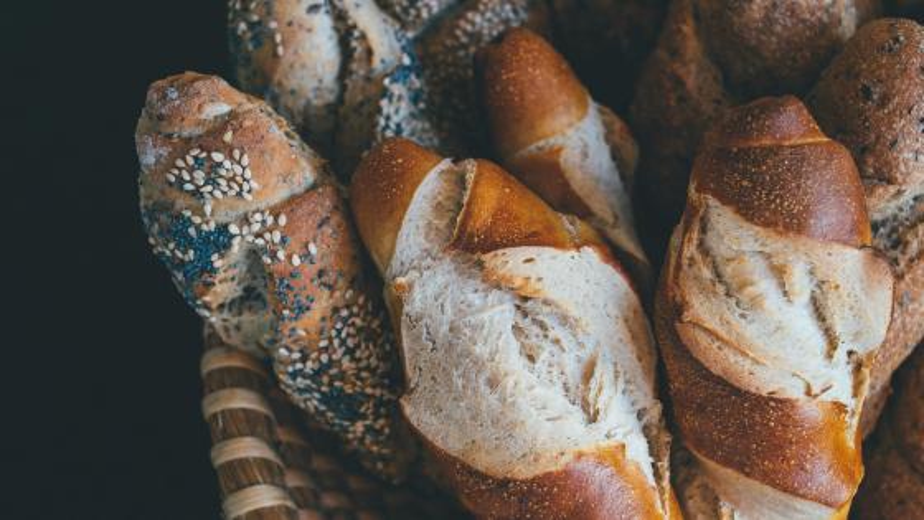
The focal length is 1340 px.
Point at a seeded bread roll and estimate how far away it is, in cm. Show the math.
Location: (268, 255)
Edge pixels: (162, 80), (403, 472)
Size in pixels = √((403 - 162)² + (472 - 80)²) = 460 px
Physical size ≈ 12.5 cm
Depth = focal length · physical size / size in pixels = 1340 · 12.5 / 460 = 36.4 cm
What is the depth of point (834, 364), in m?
0.336
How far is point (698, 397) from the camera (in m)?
0.345
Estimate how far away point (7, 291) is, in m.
0.447
